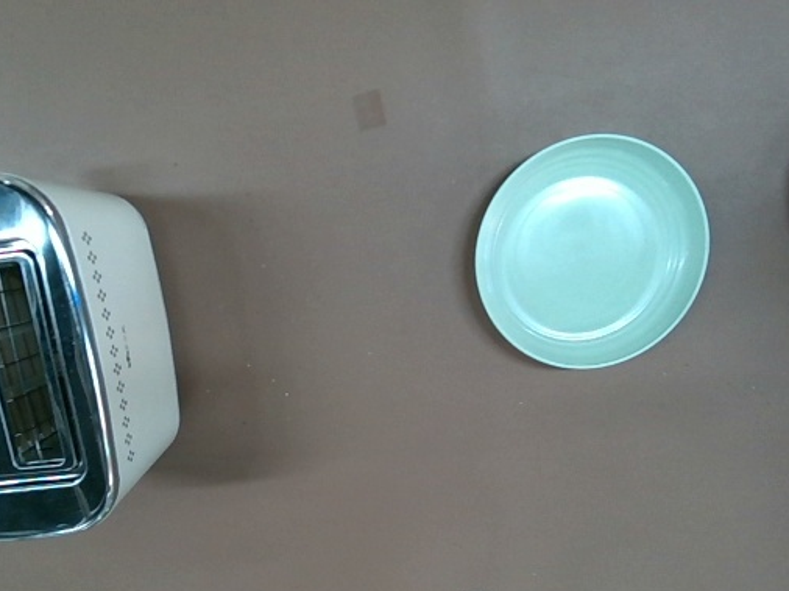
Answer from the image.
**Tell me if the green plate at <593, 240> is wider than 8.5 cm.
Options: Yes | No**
Yes

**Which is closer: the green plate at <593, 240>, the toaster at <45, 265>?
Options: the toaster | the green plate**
the toaster

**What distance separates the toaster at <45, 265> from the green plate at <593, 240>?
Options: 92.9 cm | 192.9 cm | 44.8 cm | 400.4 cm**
44.8 cm

